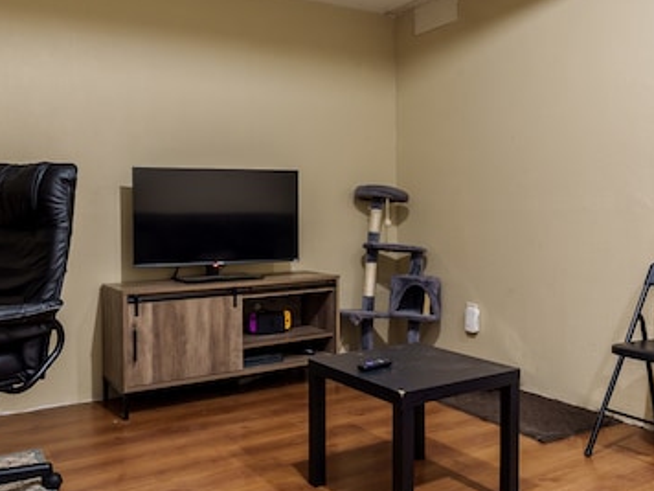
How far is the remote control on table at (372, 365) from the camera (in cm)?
220.5
